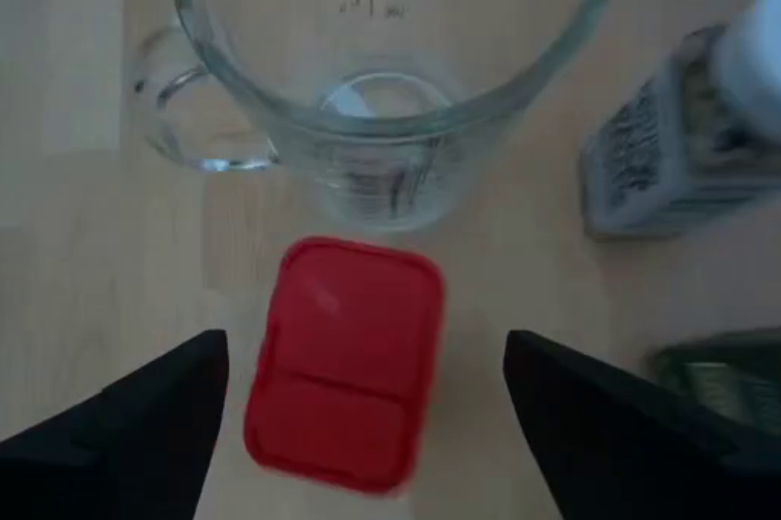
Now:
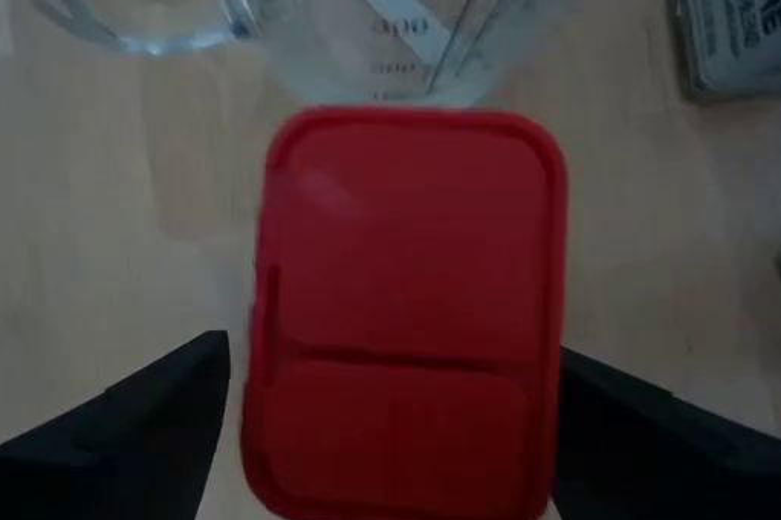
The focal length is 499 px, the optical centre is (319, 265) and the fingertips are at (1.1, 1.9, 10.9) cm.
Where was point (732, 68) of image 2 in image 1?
[609, 219]
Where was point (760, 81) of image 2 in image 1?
[631, 230]
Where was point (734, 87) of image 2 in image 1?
[613, 232]
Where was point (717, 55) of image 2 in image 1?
[601, 209]
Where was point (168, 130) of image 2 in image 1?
[219, 223]
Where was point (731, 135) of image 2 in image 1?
[616, 264]
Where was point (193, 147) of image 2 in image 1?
[234, 236]
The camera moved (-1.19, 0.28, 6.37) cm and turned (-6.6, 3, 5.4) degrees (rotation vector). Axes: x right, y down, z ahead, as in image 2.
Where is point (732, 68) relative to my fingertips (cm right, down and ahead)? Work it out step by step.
Match in image 1: (609, 219)
Lens distortion: small
With the camera's turn undone = (609, 219) rotated by (6.6, -3, -5.4) degrees = (572, 136)
Parallax in x = 572 - 732 = -160 px
Pixels from centre = 572 - 319 = 253 px
Depth = (focal length · move right - pixels from centre · move ahead) / parallax = (499 · (-1.19) - 253 · 6.37) / (-160) = (-593.81 - 1611.61) / (-160) = -2205.42 / (-160) = 13.8 cm
Right of the camera ≈ 11.6 cm
Down from the camera ≈ -5.5 cm
Offset = (right, down, depth) - fingertips = (11.6, -5.5, 13.8) - (1.1, 1.9, 10.9) = (10.5, -7.4, 2.9) cm
Would closing now pinch that exact spot? no
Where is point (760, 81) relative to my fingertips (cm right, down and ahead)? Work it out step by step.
Match in image 1: (631, 230)
Lens distortion: small
With the camera's turn undone = (631, 230) rotated by (6.6, -3, -5.4) degrees = (594, 146)
Parallax in x = 594 - 760 = -166 px
Pixels from centre = 594 - 319 = 275 px
Depth = (focal length · move right - pixels from centre · move ahead) / parallax = (499 · (-1.19) - 275 · 6.37) / (-166) = (-593.81 - 1751.75) / (-166) = -2345.56 / (-166) = 14.1 cm
Right of the camera ≈ 12.6 cm
Down from the camera ≈ -5.3 cm
Offset = (right, down, depth) - fingertips = (12.6, -5.3, 14.1) - (1.1, 1.9, 10.9) = (11.5, -7.2, 3.2) cm
Would closing now pinch that exact spot? no
